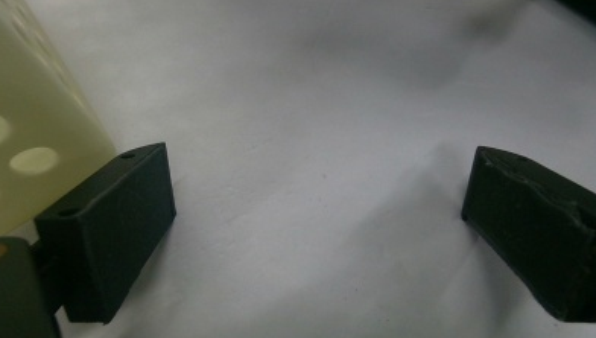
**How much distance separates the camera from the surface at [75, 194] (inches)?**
2.6 inches

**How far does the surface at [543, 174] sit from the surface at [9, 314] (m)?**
0.101 metres

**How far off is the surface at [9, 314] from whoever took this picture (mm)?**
47 millimetres

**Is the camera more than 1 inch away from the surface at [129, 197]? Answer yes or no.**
yes

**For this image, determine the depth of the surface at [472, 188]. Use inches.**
3.4 inches

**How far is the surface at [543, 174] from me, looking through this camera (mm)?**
73 millimetres

